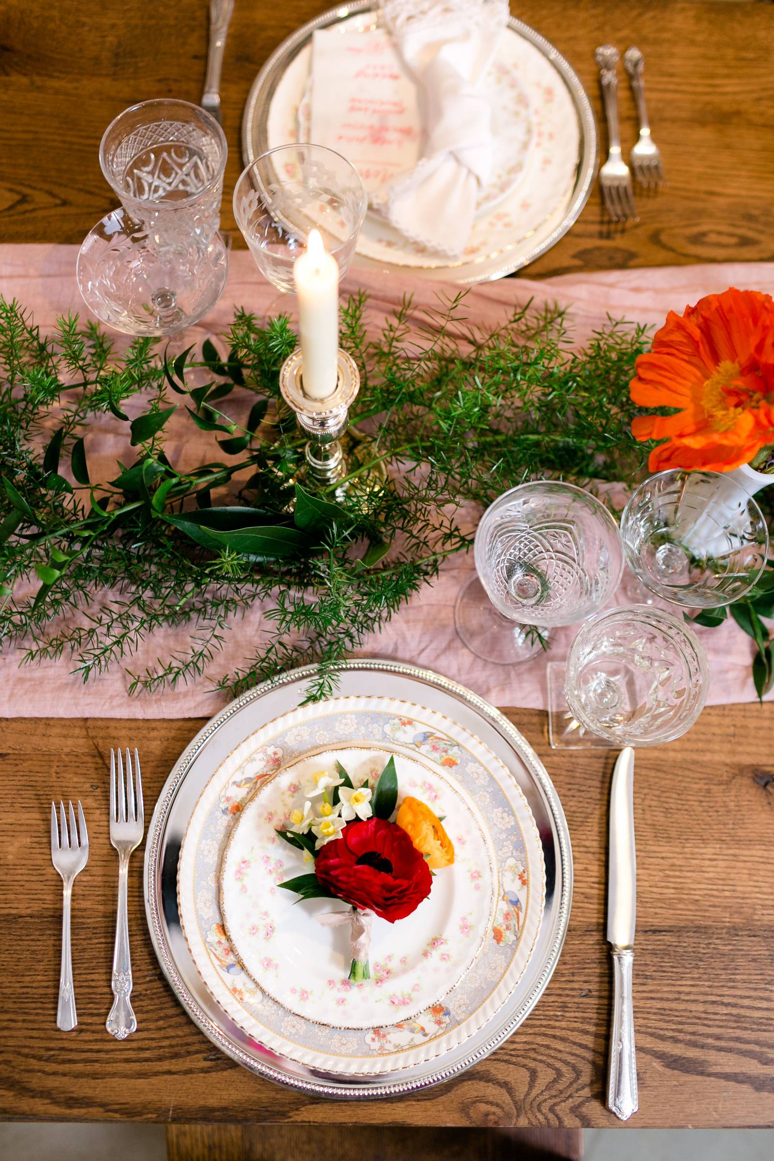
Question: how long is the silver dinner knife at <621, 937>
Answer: approx. 25.5cm

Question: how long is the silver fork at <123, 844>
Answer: approx. 19.9cm

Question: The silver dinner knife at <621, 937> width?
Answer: approx. 1.7cm

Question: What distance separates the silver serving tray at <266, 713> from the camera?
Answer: approx. 73.6cm

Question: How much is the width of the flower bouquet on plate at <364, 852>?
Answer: approx. 11.3cm

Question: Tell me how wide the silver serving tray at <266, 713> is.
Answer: approx. 29.6cm

